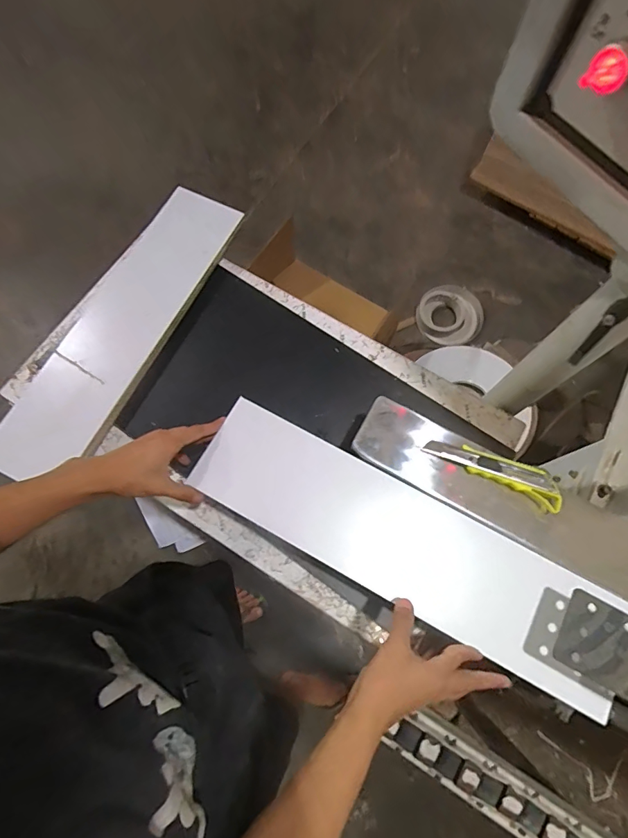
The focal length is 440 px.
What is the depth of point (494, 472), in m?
0.555
